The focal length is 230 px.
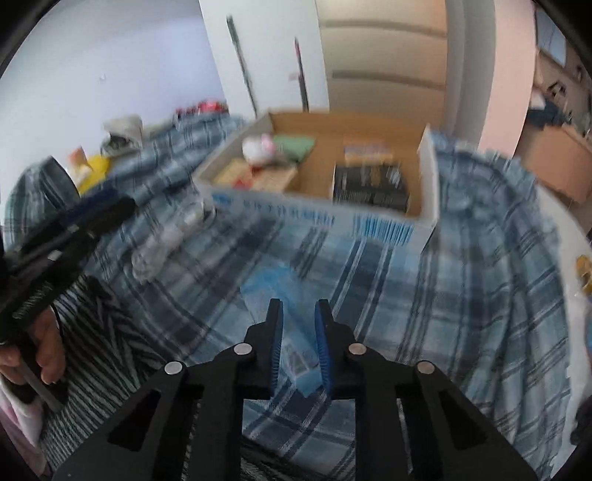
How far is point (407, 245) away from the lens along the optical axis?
0.566 feet

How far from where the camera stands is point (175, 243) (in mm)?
208

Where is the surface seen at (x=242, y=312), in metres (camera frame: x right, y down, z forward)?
(-0.040, 0.050, 0.167)

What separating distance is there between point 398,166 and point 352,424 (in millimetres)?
212

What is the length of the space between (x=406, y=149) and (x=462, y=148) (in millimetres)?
84

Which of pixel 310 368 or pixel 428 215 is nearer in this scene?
pixel 310 368

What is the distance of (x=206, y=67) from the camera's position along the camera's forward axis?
230.0cm

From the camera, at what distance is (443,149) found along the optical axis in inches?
9.83

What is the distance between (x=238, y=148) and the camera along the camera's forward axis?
0.28 metres

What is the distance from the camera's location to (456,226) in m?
0.18

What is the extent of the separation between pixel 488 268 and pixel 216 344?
241 millimetres

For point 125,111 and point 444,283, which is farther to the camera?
point 125,111

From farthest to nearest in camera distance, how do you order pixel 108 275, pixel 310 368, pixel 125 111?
1. pixel 125 111
2. pixel 108 275
3. pixel 310 368

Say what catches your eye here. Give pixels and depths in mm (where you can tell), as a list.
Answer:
- striped cloth [96,340]
- blue tissue pack [273,292]: 146 mm

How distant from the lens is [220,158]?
252mm

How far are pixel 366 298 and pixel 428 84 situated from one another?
3.193ft

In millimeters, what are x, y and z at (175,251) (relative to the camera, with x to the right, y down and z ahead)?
(-123, 4, 212)

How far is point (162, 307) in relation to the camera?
0.17 m
